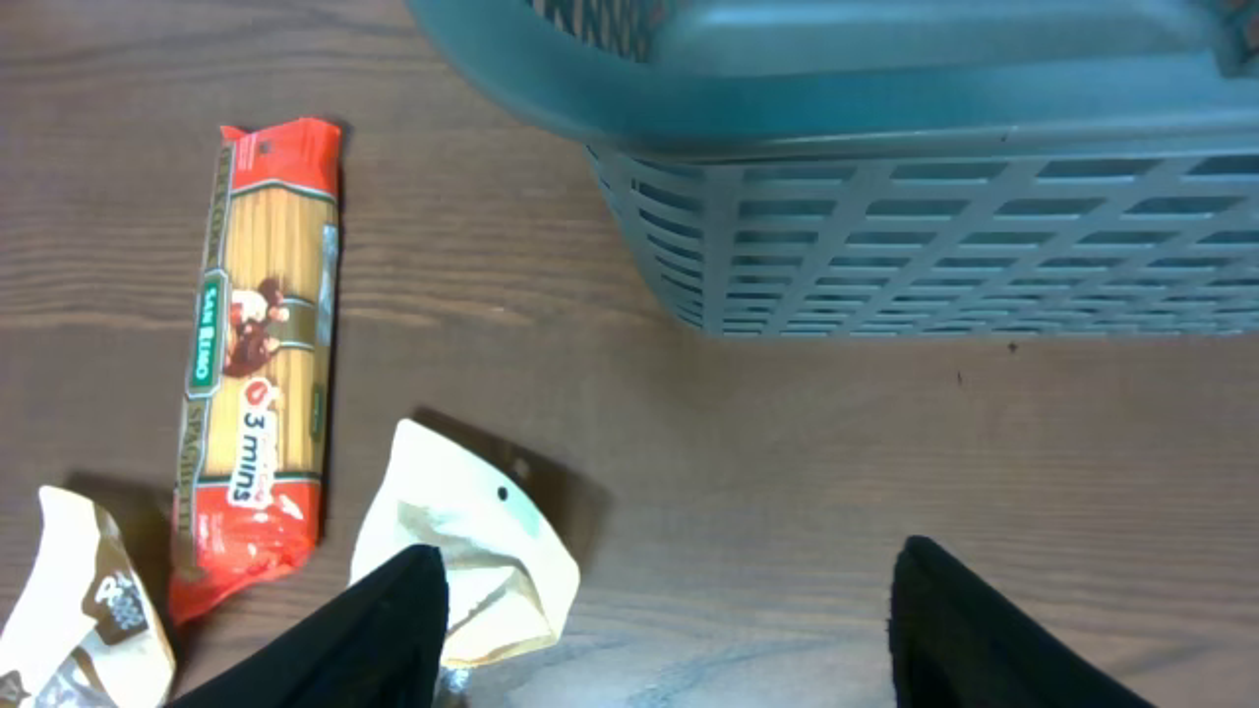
**Of the beige pouch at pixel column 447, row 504 or the pasta packet at pixel column 256, row 402, which would a right-moving sweep hit last?**
The beige pouch.

**If this photo were turned upside down, would the beige pouch show up to the right or left of the beige packet at pixel column 85, row 648?**
Left.

**Would pulling the beige packet at pixel column 85, row 648 to the right bring it closer to the centre of the photo?**
Yes.

